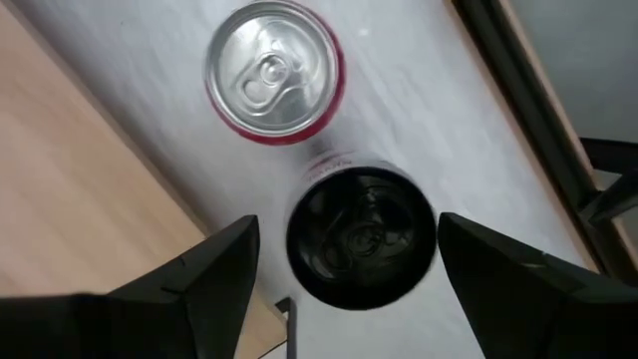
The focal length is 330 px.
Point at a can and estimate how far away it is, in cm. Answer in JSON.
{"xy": [275, 65], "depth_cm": 13.2}
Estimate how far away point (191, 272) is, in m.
0.066
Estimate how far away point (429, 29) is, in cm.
24.9
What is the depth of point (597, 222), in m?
0.269
